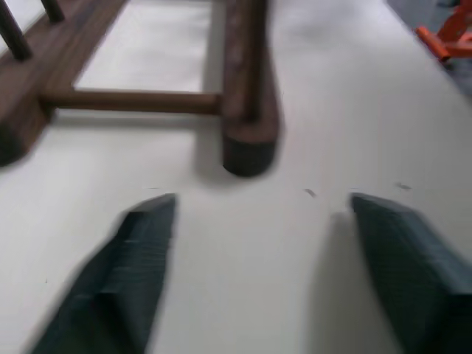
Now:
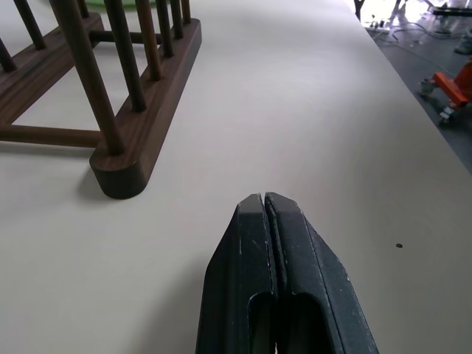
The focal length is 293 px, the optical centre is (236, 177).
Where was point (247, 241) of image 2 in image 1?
on the gripper
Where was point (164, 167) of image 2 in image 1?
hidden
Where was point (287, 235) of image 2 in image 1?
on the gripper
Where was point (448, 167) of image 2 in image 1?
out of view
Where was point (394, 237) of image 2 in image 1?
out of view
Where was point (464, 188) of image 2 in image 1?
out of view
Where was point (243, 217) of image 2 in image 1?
on the gripper
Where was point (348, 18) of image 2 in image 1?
out of view
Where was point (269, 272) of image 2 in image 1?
on the gripper
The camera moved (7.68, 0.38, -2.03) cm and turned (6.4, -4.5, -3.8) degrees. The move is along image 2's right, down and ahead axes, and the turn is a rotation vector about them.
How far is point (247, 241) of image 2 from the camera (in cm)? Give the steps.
In image 1: it moves with the camera, so can't triangulate
Estimated depth ≈ 6.8 cm
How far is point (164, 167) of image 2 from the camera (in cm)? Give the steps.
In image 1: hidden, so can't triangulate
Estimated depth ≈ 17.3 cm
